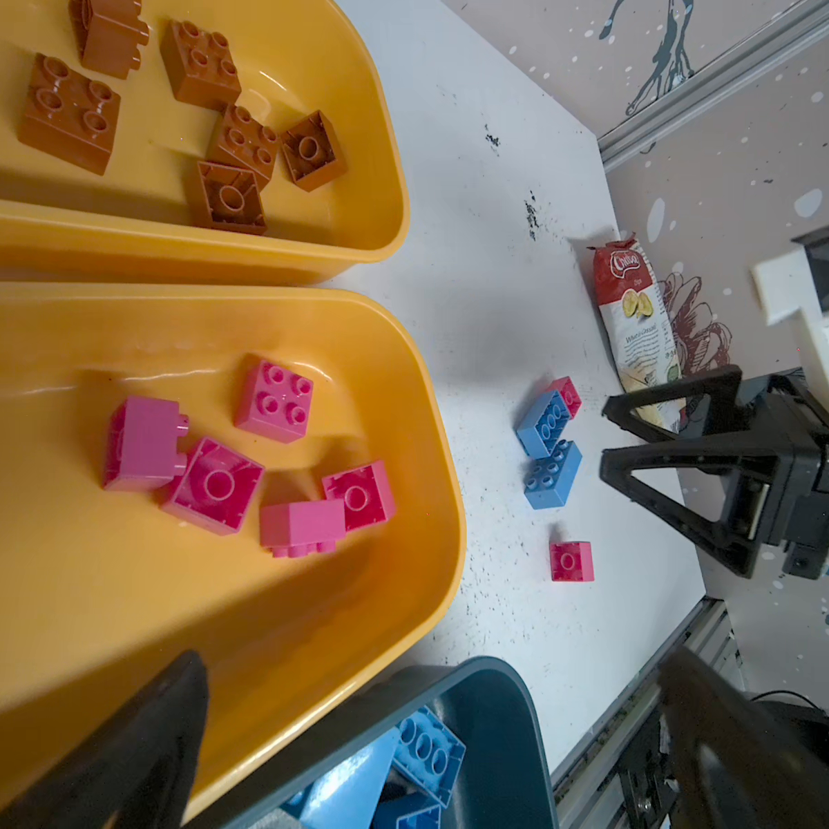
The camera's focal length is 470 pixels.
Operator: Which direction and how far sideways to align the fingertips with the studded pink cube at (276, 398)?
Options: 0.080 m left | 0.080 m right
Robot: 0.080 m left
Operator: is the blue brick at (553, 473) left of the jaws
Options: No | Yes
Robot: No
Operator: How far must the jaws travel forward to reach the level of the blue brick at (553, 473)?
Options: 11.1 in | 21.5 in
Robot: 11.1 in
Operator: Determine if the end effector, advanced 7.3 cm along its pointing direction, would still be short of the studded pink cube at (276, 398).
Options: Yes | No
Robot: Yes
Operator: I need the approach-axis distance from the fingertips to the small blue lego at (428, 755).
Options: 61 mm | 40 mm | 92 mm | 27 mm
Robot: 92 mm
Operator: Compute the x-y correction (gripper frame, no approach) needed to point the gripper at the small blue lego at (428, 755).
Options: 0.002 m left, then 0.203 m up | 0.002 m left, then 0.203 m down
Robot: 0.002 m left, then 0.203 m down
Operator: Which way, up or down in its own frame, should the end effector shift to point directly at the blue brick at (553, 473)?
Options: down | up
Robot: down
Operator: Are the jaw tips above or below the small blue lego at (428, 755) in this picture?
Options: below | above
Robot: above
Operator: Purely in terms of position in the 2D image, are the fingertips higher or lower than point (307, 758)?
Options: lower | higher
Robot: higher
